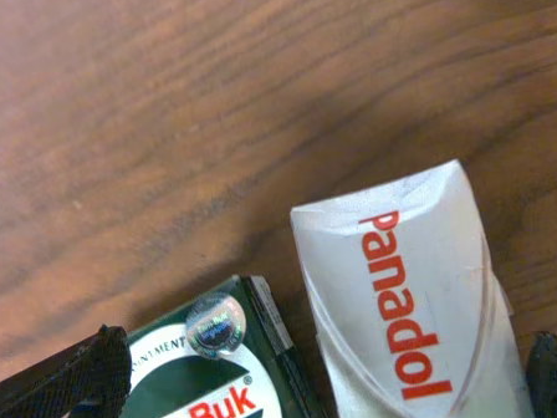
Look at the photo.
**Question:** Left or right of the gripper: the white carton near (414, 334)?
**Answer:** right

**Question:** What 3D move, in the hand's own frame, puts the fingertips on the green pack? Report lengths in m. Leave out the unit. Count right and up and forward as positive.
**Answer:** (-0.023, -0.016, 0.004)

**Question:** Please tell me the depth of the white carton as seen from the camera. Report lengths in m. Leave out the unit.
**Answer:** 0.093

